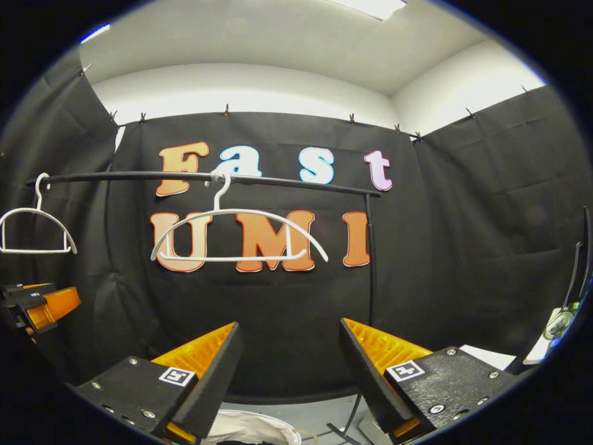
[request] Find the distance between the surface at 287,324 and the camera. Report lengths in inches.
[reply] 34.9 in
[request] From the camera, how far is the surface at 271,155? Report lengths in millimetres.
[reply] 1035 mm
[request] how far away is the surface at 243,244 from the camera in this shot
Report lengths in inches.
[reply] 37.6 in
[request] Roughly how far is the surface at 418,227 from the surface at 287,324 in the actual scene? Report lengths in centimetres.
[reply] 100.4 cm
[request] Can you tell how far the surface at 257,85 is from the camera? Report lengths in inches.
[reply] 56.9 in
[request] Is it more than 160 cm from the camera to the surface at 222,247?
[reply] no
